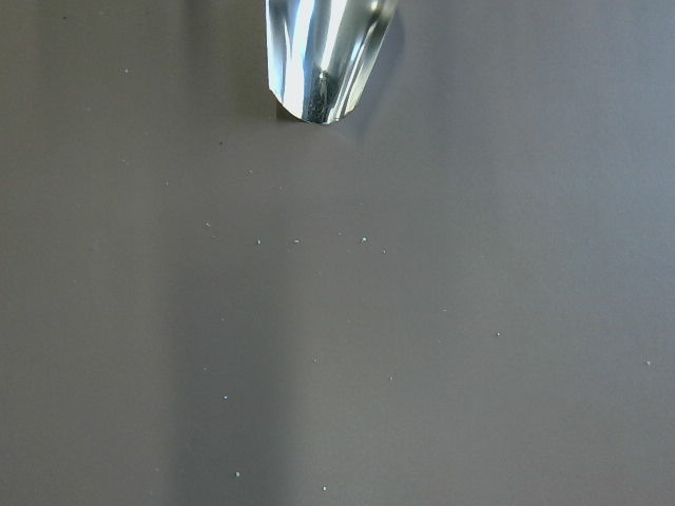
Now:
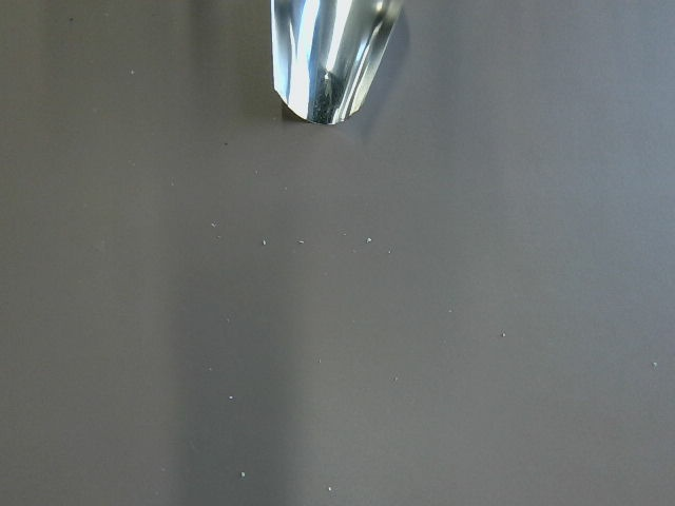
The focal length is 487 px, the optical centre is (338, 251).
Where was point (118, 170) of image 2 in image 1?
[112, 169]
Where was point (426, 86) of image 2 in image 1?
[421, 86]
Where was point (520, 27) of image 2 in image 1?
[514, 27]
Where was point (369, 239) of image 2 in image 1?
[364, 239]
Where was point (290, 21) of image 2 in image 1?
[285, 20]
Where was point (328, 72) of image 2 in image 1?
[323, 71]
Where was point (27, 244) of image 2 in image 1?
[21, 243]
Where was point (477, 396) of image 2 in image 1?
[471, 396]
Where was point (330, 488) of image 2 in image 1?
[325, 488]
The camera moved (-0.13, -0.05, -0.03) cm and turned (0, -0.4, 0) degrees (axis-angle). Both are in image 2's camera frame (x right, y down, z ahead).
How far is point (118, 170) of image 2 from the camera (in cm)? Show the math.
Same point in image 1: (112, 169)
Lens distortion: small
Corrected for the turn = (112, 169) rotated by (0, 0.4, 0) degrees = (116, 169)
Parallax in x = 116 − 118 = -2 px, too small to triangulate
Estimated depth ≈ 38.8 cm
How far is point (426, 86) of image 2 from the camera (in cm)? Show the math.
Same point in image 1: (421, 86)
Lens distortion: small
Corrected for the turn = (421, 86) rotated by (0, 0.4, 0) degrees = (425, 86)
Parallax in x = 425 − 426 = -1 px, too small to triangulate
Estimated depth ≈ 37.4 cm
